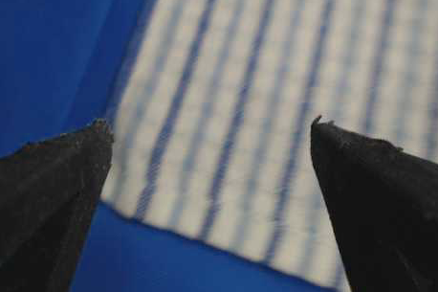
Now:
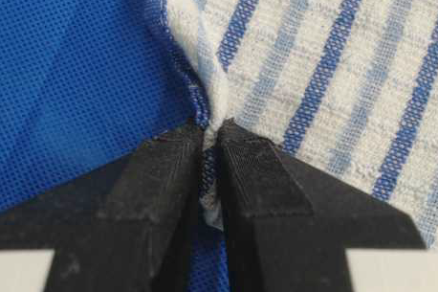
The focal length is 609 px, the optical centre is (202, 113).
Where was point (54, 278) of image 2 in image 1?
on the gripper
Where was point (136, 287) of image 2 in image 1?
on the gripper
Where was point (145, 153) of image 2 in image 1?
on the gripper
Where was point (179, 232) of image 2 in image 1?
on the gripper
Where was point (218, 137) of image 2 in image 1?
on the gripper
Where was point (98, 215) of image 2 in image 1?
on the gripper
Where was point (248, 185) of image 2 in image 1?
on the gripper
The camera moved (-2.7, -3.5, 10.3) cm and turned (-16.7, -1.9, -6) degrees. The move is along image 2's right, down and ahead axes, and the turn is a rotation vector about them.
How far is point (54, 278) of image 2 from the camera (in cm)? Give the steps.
In image 1: it moves with the camera, so can't triangulate
Depth by eye ≈ 7.7 cm
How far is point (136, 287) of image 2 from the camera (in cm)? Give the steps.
In image 1: it moves with the camera, so can't triangulate
Depth by eye ≈ 7.8 cm
